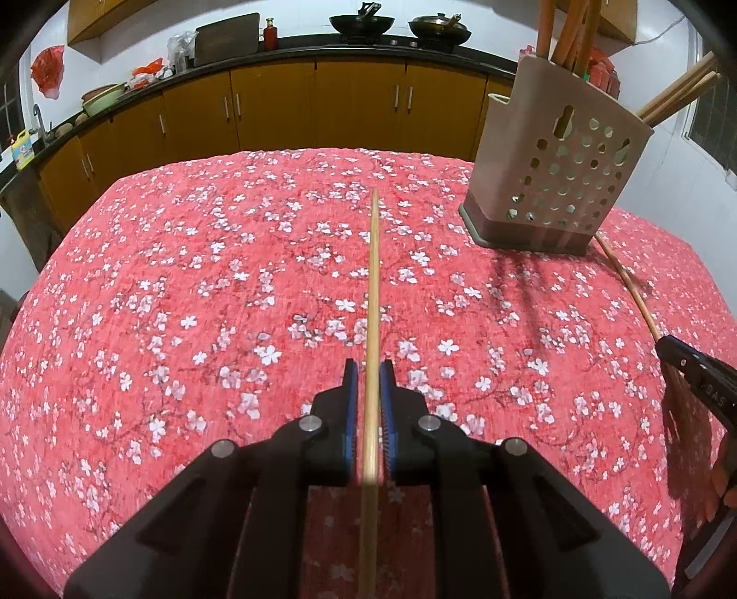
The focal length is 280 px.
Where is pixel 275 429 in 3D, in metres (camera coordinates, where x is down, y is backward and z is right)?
(0.056, -0.110, -0.040)

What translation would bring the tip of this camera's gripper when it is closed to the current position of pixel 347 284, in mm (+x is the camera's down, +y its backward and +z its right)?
(-44, -36, -12)

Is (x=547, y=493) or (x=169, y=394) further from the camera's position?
(x=169, y=394)

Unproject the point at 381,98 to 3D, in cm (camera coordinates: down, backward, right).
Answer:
(-87.8, -100.6, 6.2)

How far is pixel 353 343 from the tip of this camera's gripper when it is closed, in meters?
0.018

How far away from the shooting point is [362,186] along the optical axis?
0.788ft

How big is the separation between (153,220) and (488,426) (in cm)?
30.7

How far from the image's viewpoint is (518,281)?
0.584 ft

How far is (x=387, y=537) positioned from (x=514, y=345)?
12.0 centimetres

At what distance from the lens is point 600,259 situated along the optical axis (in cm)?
20.9

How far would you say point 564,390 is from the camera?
4.95 inches

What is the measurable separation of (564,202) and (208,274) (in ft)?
0.846

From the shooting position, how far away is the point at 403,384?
0.129 m

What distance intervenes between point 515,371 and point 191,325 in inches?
7.18

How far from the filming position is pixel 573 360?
138 millimetres

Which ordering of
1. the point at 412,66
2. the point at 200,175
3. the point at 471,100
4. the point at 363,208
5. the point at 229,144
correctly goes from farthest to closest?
the point at 229,144 > the point at 471,100 > the point at 412,66 > the point at 200,175 > the point at 363,208

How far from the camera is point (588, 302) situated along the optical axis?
17.1 centimetres

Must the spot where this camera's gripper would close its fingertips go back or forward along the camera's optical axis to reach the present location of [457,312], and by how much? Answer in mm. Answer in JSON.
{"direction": "forward", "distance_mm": 27}

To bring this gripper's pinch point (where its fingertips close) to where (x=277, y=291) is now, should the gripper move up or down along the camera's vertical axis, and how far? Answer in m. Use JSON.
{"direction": "up", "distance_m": 0.040}

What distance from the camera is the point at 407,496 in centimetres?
9.5

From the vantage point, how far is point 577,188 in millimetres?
154

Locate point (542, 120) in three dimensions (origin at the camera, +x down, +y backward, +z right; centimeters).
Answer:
(-10.5, -11.7, 10.3)

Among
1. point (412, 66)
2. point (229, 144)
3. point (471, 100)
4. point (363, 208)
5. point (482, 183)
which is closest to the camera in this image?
point (482, 183)

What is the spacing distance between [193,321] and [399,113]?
1.281 meters

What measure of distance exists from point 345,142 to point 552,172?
1.236m

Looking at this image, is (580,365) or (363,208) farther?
(363,208)
